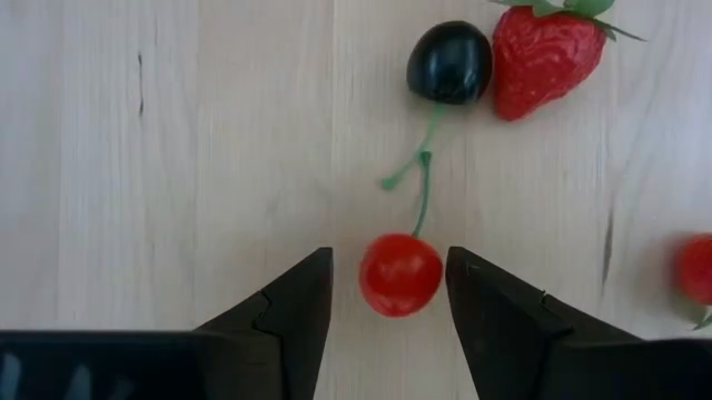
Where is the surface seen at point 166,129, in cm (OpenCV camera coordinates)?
(-6.7, -2.6, 12.4)

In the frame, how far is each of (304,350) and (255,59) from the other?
99 millimetres

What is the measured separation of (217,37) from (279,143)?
4.3 centimetres

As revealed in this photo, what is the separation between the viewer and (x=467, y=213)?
0.125 metres

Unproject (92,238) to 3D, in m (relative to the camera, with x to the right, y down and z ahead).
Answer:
(-0.092, 0.012, 0.123)

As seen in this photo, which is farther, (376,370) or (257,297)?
(376,370)

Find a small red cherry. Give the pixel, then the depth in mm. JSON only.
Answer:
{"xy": [402, 276], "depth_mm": 105}

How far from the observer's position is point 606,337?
0.192ft

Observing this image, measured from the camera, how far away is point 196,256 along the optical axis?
0.405 ft

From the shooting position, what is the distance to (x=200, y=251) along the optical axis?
0.124m

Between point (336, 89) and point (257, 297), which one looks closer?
point (257, 297)

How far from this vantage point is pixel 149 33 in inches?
4.90

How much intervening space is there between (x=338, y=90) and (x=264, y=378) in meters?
0.099

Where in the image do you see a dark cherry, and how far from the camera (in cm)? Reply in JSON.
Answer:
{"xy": [447, 63], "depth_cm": 10.7}

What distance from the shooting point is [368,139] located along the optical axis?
0.409 feet

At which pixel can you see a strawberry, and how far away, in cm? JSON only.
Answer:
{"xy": [544, 56], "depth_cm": 10.1}

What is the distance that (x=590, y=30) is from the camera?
3.87 inches

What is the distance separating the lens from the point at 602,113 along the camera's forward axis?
12.6 centimetres

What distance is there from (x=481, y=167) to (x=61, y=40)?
15.2 cm

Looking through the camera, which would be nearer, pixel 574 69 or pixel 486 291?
pixel 486 291
